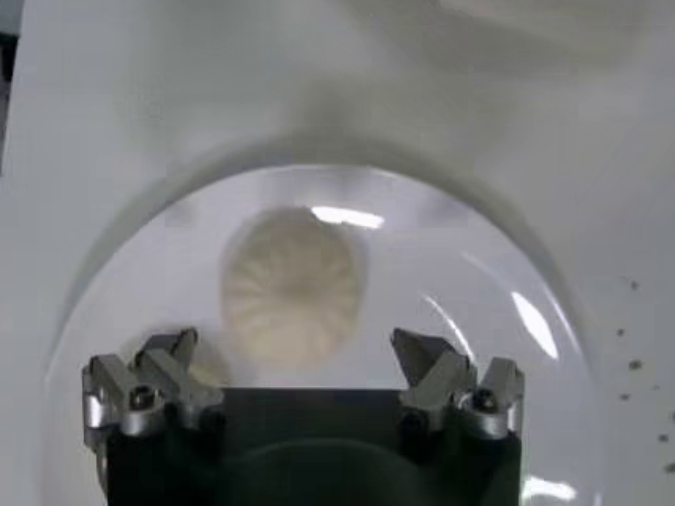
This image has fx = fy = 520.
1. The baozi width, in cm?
roughly 8.7 cm
